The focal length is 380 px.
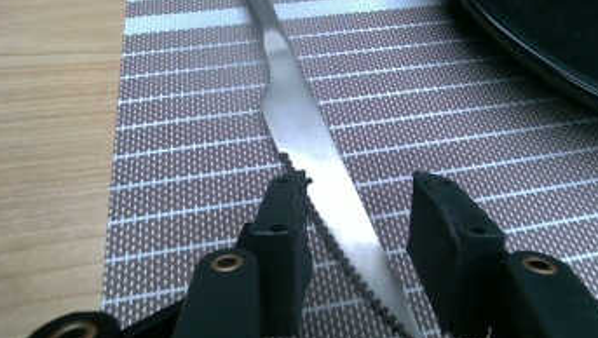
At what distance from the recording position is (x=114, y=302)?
0.371 feet

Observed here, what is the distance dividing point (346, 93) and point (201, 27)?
7.2 cm

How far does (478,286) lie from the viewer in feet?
0.231

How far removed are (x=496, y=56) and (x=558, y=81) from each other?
42 millimetres

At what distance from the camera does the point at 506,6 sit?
0.160 metres

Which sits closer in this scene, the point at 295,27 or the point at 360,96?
the point at 360,96

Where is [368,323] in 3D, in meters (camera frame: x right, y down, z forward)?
(0.020, 0.045, 0.108)

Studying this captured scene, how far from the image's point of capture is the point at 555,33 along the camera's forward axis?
15.3 cm

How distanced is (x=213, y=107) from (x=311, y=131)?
0.129 ft

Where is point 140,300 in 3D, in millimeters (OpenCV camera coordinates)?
(-47, 39, 113)

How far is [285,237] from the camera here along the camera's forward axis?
7.2 centimetres

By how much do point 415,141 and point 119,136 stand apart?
109 millimetres

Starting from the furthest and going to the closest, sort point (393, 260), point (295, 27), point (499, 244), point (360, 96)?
point (295, 27)
point (360, 96)
point (393, 260)
point (499, 244)

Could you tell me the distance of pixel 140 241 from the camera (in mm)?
122

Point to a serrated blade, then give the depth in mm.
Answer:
(302, 129), 141 mm

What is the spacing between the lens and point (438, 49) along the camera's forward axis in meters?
0.162

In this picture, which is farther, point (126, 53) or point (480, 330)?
point (126, 53)

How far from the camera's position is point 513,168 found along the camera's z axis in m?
0.132
